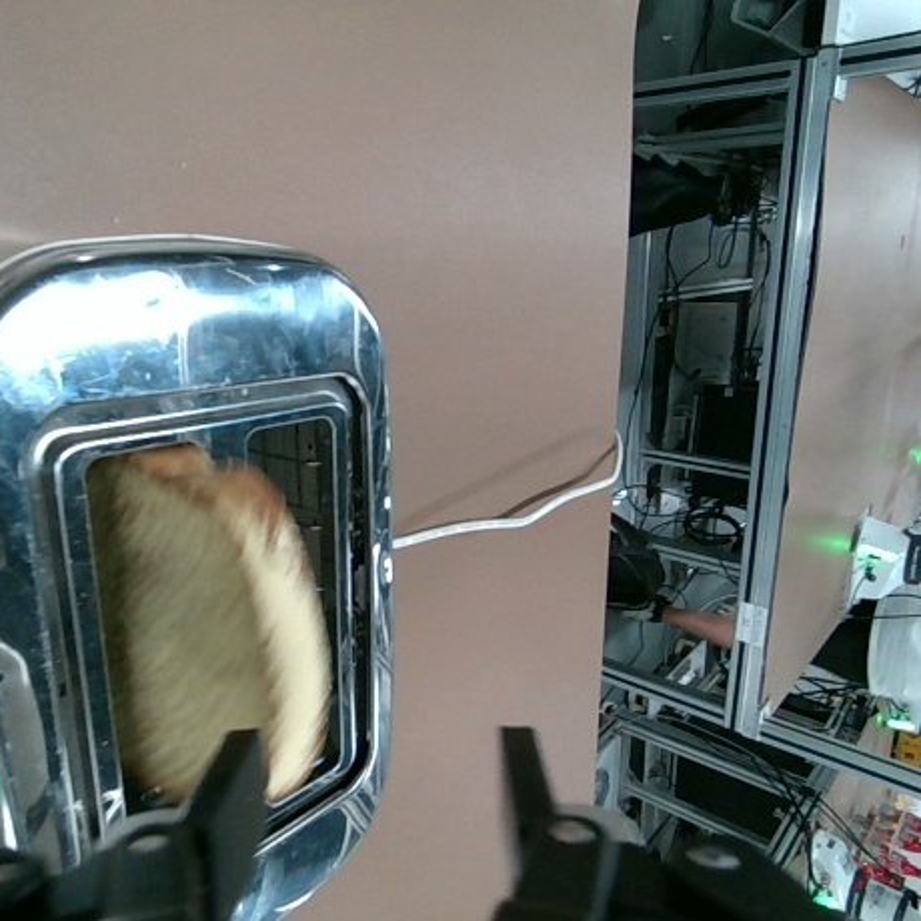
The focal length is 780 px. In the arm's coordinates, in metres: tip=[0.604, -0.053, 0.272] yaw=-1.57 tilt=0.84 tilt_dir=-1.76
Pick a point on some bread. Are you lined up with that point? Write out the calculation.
Bread: at (209, 641)
Spot straight below the gripper: (193, 657)
Error right in the picture ≈ 0.004 m
Error up in the picture ≈ 0.004 m
Picture right, in the arm's axes = (cos(yaw), sin(yaw)) = (cos(-1.57), sin(-1.57)) = (0.001, -1.000)
Picture up, in the arm's axes = (-sin(yaw), cos(yaw)) = (1.000, 0.001)
Move = error right × picture right + error up × picture up = 0.004 × (0.001, -1.000) + 0.004 × (1.000, 0.001) = (0.004, -0.004) m
Goal = tip + move = (0.604, -0.053) + (0.004, -0.004) = (0.608, -0.057) m
Length of the move = √(0.004² + (-0.004)²) = 0.006 m
Lined up (within 0.02 m)? 0.006 < 0.02, so yes
